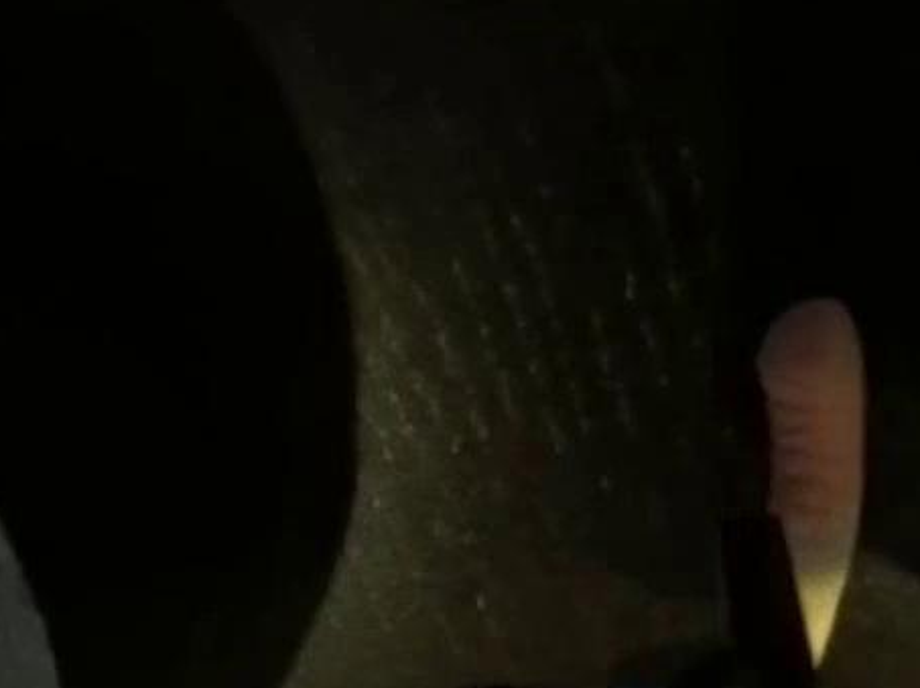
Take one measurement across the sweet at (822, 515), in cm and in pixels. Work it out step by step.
True span ≈ 4.2 cm
Opposite edges: (806, 302), (832, 638)
Apparent span = sqrt((832 - 806)^2 + (638 - 302)^2) = 337 px
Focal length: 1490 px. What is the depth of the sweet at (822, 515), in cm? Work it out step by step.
Depth = focal length * true span / apparent span = 1490 * 4.2 / 337 = 18.6 cm
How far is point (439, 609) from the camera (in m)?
0.187
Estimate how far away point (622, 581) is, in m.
0.186
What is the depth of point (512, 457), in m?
0.180
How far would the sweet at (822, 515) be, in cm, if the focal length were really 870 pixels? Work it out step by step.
Depth = focal length * true span / apparent span = 870 * 4.2 / 337 = 10.8 cm
